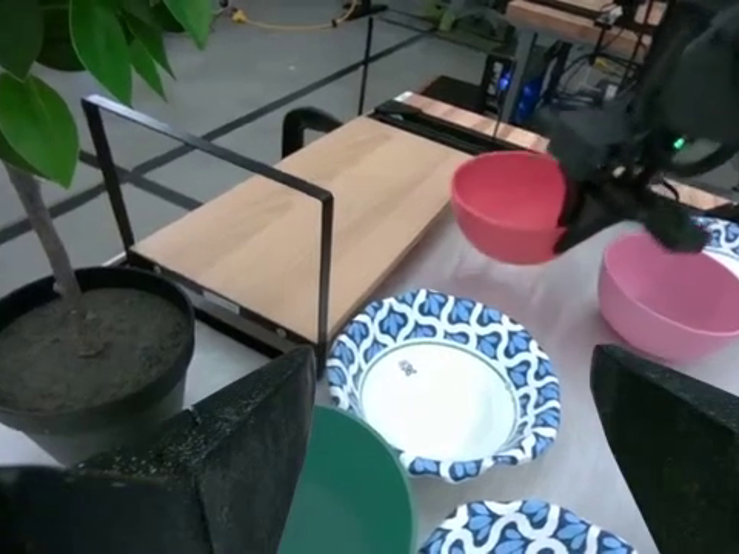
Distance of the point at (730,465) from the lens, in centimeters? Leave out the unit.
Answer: 6.3
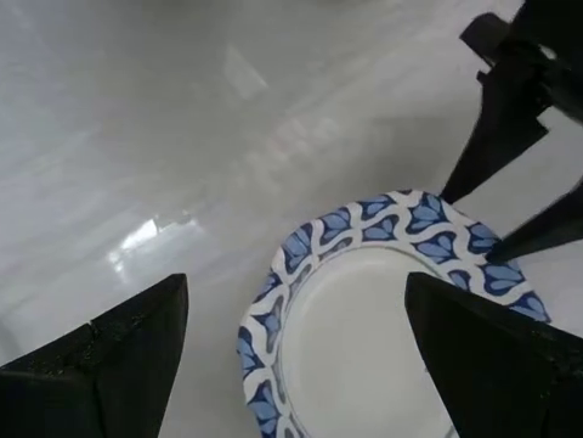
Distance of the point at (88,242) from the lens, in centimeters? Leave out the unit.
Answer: 21.2
